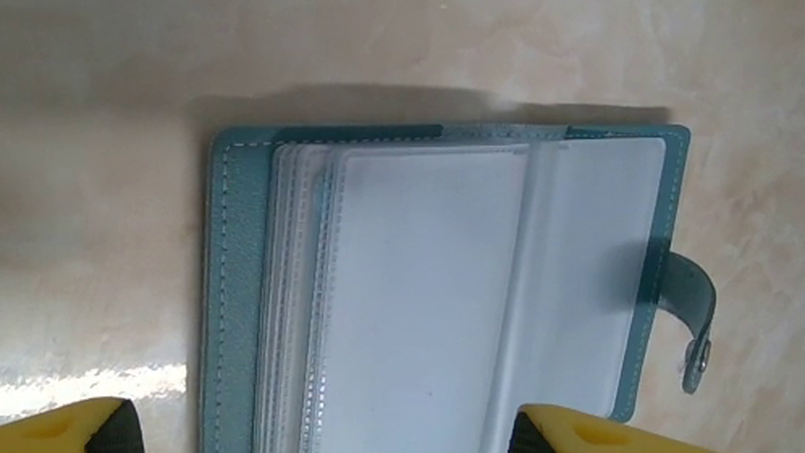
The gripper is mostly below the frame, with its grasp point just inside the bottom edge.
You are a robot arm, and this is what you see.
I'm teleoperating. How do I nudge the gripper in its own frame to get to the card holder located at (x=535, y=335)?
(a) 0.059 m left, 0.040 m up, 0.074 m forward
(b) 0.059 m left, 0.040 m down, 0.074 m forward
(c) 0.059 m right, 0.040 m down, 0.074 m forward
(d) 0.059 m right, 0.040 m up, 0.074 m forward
c
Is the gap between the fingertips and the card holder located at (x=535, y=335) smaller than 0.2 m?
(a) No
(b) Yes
b
